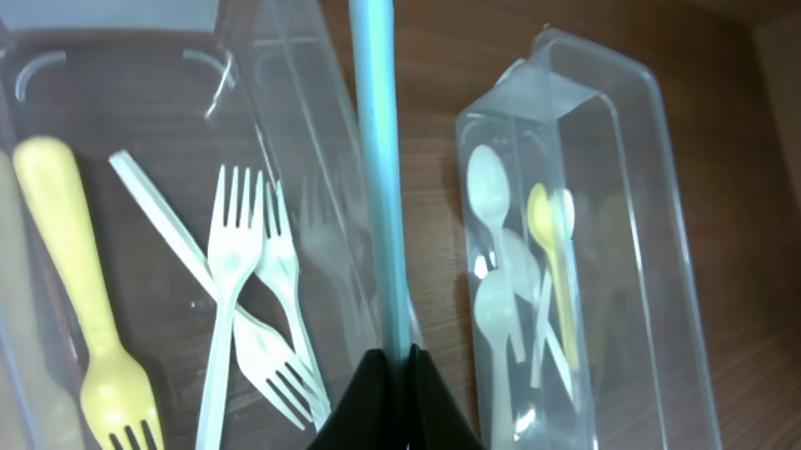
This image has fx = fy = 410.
Q: After img = np.flipud(img), which side of the white spoon near 493,305 is the white plastic utensil near 234,236 on, right or left?
A: left
Q: For a person standing where the camera is and facing the same way, which hand, right or left, is nearer to the white plastic utensil near 234,236?
A: left
Q: Along the image's horizontal, which way should someone push the white spoon near 493,305 to move it toward the yellow handle near 45,166, left or right?
A: left
Q: Someone ordered these by distance from the lens, farthest first: the white spoon near 493,305, then the yellow handle near 45,166. Is that wrong or correct?
A: correct
Q: Putting the yellow handle near 45,166 into the spot the thin white utensil near 277,269 currently occupies means moving it which way in the image, left or right?
A: right
